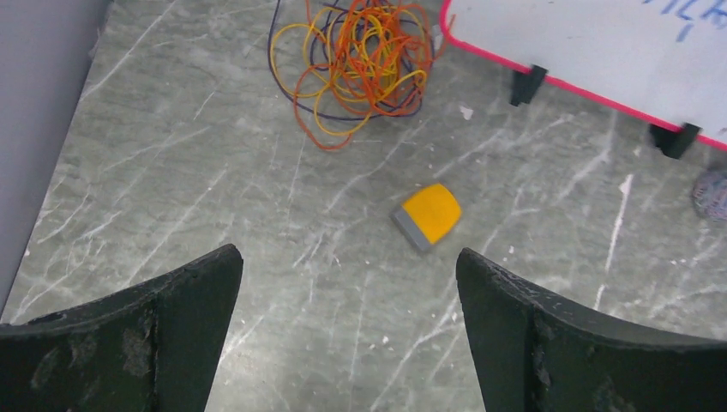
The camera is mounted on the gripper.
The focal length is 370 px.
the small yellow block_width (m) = 0.054
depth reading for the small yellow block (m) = 0.317
